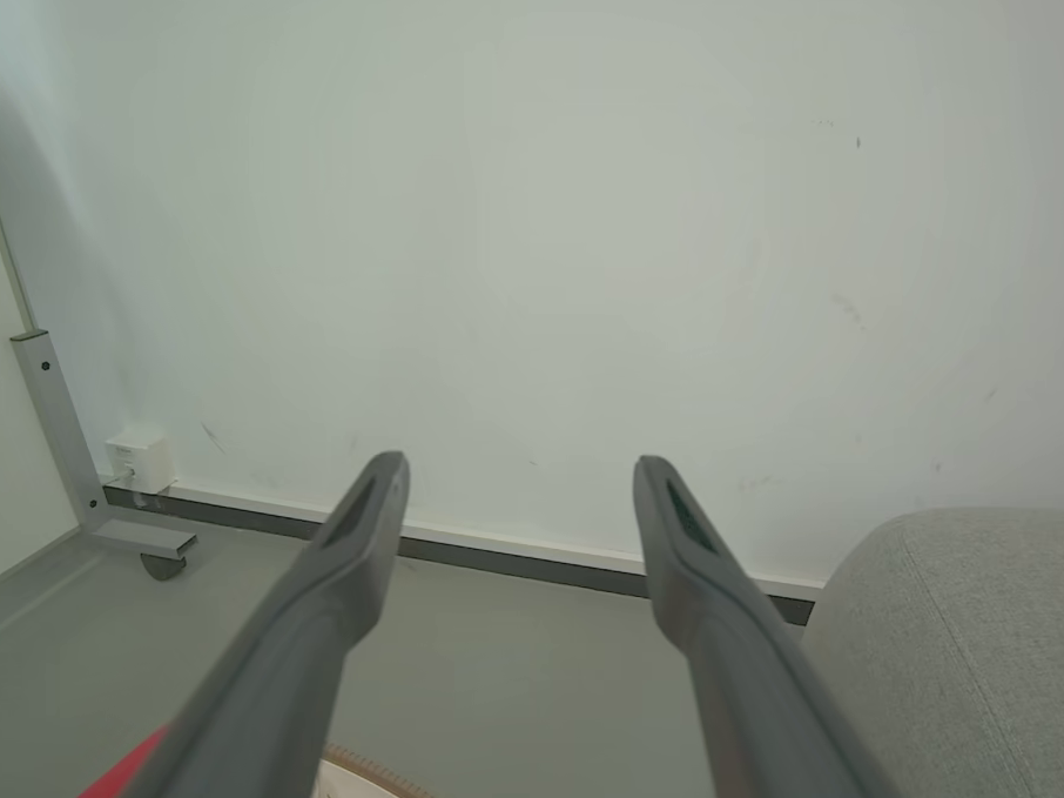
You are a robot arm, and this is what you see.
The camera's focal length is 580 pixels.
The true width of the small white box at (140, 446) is 9.5 centimeters.
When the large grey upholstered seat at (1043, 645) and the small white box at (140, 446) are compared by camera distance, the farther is the small white box.
